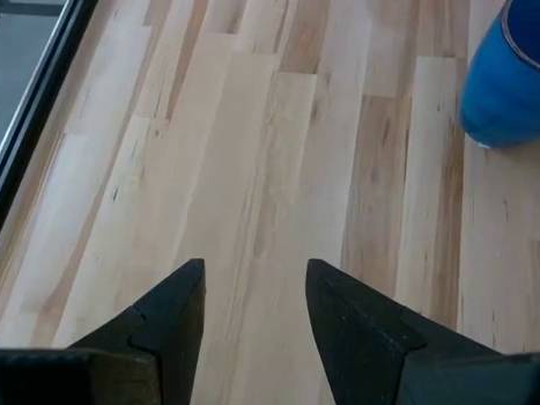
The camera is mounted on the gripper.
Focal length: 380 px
The z-distance from the camera to the blue mug is 234 mm.
Compared with the fingertips, the blue mug sits off to the side by 181 mm to the right.
